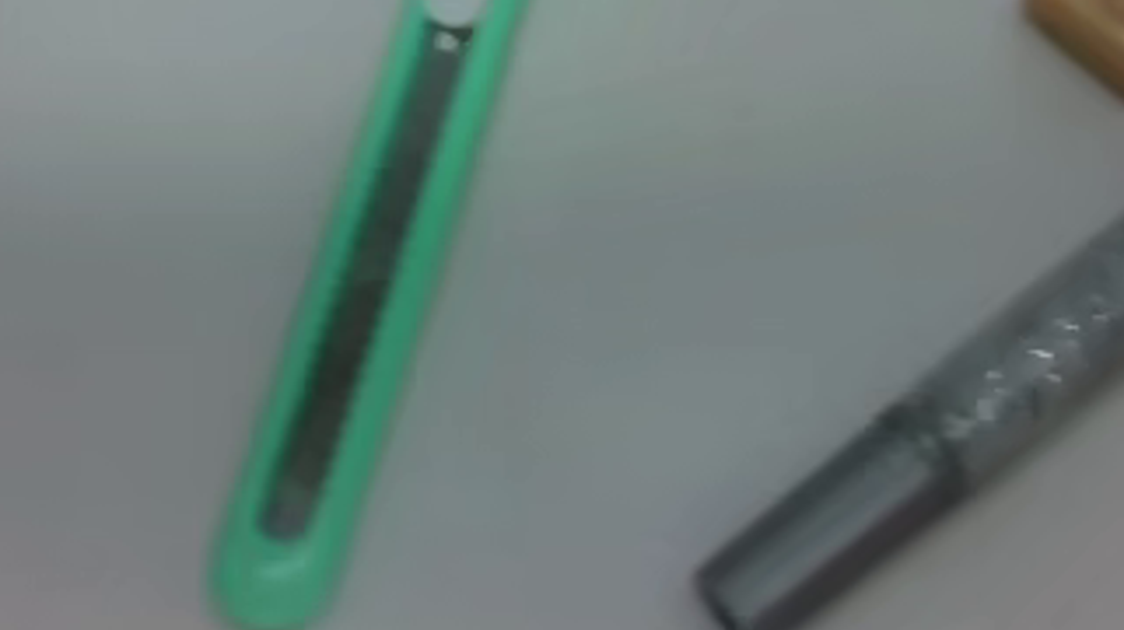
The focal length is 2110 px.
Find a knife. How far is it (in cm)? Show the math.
Location: (411, 194)
Endpoints: (348, 170), (464, 210)
Size in the image = sqrt((464 - 348)**2 + (210 - 170)**2) = 123 px
Physical size ~ 1.6 cm
Distance = focal length * physical size / size in the image = 2110 * 1.6 / 123 = 27.4 cm
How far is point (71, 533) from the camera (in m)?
0.264
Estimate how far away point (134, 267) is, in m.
0.281
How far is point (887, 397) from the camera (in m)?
0.268
